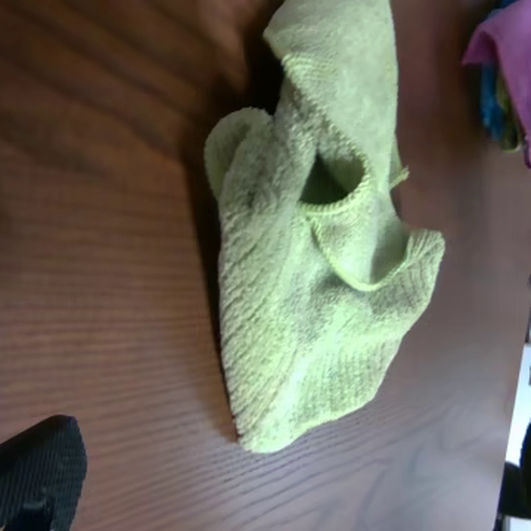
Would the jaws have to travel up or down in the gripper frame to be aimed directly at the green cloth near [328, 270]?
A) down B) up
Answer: A)
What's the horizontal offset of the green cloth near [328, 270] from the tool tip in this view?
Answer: Right by 18 mm
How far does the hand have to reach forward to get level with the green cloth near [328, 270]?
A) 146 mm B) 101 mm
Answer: A)
